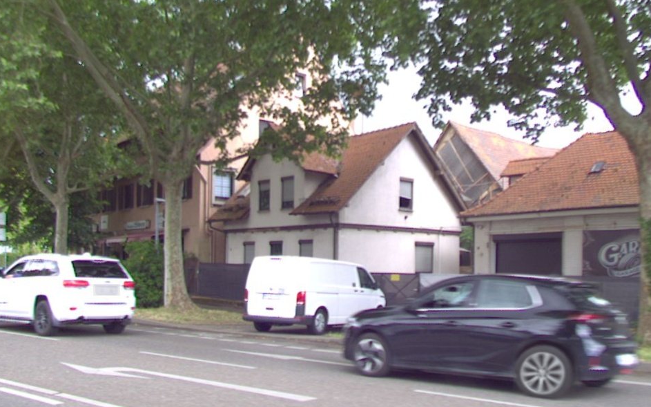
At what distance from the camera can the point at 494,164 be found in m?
38.8

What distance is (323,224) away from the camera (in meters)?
26.8

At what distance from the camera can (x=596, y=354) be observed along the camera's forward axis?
24.3ft

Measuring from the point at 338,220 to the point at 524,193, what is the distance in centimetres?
765

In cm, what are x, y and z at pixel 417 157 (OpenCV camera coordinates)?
(390, -188, 2938)

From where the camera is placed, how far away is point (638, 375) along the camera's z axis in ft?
23.2

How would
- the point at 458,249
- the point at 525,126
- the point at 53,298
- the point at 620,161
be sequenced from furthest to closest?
the point at 458,249 → the point at 620,161 → the point at 525,126 → the point at 53,298

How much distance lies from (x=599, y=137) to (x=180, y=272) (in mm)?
17085

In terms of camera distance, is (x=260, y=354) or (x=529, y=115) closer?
(x=260, y=354)

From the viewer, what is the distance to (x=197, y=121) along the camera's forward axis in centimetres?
2354

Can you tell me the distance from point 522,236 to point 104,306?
17.5m

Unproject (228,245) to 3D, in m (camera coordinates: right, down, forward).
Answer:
(-4.49, 1.89, 31.82)

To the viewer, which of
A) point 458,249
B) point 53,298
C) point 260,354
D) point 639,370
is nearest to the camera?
point 639,370

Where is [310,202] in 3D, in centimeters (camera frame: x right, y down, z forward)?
(-60, -3, 2734)

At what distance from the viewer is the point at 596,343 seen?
24.3ft

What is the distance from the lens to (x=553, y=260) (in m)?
25.7

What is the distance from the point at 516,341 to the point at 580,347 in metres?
0.78

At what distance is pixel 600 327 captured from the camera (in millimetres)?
7338

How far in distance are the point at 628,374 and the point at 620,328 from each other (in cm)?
48

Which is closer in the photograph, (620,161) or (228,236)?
(620,161)

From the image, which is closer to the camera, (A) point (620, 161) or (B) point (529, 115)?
(B) point (529, 115)

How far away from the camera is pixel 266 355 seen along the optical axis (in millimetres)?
11907

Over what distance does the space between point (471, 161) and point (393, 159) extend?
37.9 ft
